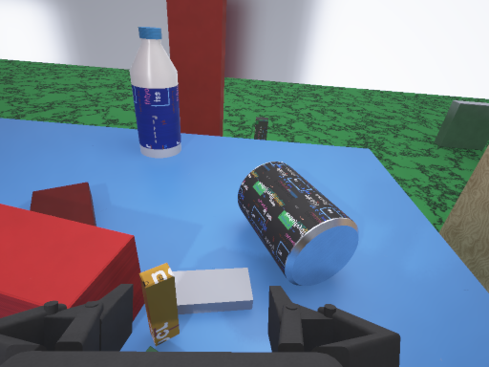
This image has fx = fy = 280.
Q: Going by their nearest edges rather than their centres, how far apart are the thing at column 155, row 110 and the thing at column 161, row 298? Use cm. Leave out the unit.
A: 28.4
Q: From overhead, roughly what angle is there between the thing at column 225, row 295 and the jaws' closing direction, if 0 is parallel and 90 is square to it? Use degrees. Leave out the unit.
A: 6
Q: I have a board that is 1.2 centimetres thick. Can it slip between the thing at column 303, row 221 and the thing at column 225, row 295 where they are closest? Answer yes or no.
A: yes
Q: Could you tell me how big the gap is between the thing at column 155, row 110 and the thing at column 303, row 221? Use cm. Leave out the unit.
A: 19.1
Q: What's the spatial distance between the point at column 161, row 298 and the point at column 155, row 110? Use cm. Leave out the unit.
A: 30.1
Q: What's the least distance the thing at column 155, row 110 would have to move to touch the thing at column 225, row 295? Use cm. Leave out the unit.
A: 24.5
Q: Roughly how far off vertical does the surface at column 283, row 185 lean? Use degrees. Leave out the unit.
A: 73
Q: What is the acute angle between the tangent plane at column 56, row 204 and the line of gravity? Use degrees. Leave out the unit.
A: 90
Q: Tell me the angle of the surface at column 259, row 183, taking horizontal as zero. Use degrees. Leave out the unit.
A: 42
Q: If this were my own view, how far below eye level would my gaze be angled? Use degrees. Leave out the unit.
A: 31
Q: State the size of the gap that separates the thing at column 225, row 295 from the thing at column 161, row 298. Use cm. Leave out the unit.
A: 0.5
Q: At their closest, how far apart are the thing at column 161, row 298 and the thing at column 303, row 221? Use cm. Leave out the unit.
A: 8.6
